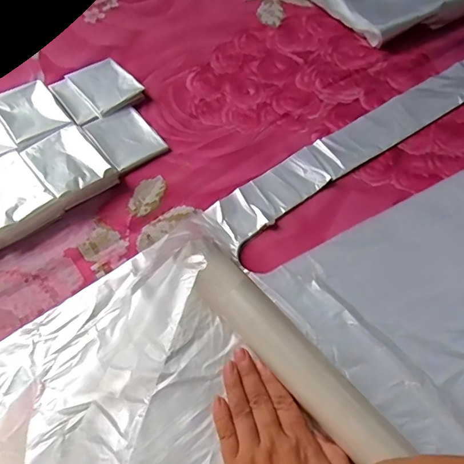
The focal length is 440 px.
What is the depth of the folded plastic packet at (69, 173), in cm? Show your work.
Opposite edges: (47, 136), (95, 195)
Physical size: about 8.0 cm
Apparent size = sqrt((95 - 47)^2 + (195 - 136)^2) = 76 px
Depth = focal length * physical size / apparent size = 440 * 8.0 / 76 = 46.3 cm
